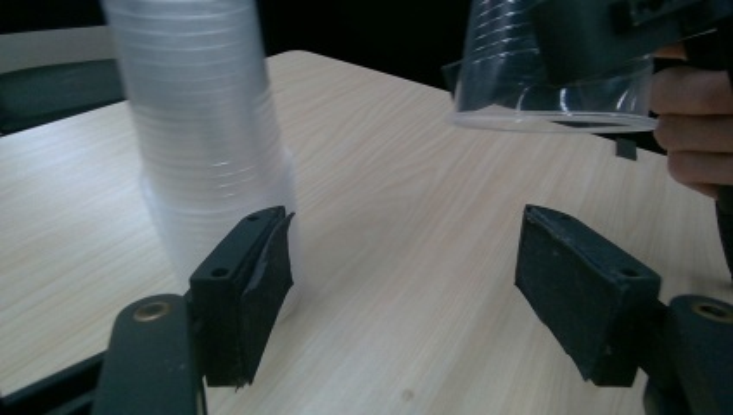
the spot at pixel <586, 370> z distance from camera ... 0.074 metres.
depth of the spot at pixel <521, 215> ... 0.315 metres.
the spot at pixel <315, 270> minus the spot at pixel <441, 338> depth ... 0.035 metres.
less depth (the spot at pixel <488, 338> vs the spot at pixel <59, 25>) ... The spot at pixel <488, 338>.
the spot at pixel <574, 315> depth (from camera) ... 0.078 metres.
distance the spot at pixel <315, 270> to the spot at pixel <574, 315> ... 0.195 metres.
